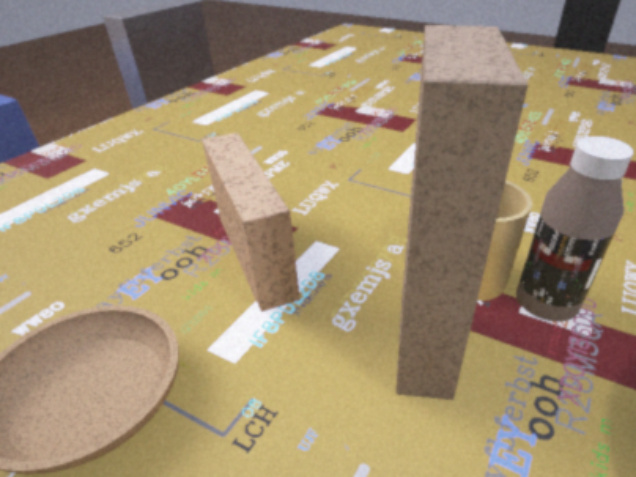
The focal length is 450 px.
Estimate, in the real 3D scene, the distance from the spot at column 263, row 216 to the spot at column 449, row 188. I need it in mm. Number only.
140

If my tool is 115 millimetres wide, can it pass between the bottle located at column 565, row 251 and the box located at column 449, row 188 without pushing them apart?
no

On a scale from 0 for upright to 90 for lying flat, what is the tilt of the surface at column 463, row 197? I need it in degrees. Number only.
0

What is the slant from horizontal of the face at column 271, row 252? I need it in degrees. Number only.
90

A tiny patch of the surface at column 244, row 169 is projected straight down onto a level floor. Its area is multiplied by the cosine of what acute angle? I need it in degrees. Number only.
0

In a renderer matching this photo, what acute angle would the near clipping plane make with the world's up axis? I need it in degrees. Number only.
36

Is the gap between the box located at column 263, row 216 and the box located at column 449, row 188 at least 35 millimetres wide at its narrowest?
yes

